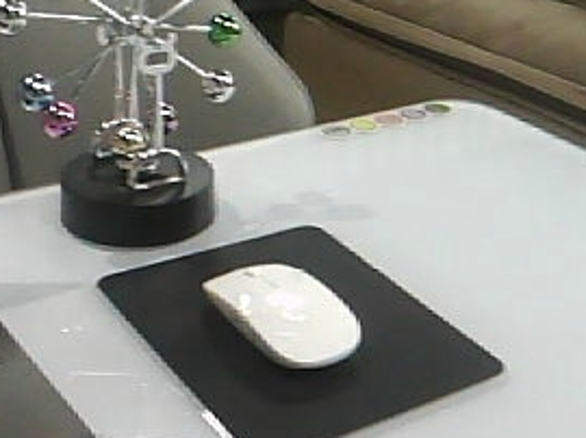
Question: How much distance separates the camera from the spot at pixel (324, 326)?
Answer: 592 millimetres or so.

Question: Work out how far the spot at pixel (87, 159) is from the camera's viewpoint.
Answer: 765 millimetres, roughly.

Question: Report the point-to-point distance between the spot at pixel (378, 211) and the spot at pixel (467, 105).
Answer: Best guess: 248 millimetres.

Question: How far is the spot at pixel (517, 35) from me, looking through this camera?
Answer: It's roughly 1477 millimetres from the lens.

Question: Does the spot at pixel (378, 211) or the spot at pixel (467, 105) sit farther from the camera?
Answer: The spot at pixel (467, 105).

Question: how far is the spot at pixel (87, 159) from the spot at pixel (517, 35) in real life
Answer: Roughly 872 millimetres in a straight line.

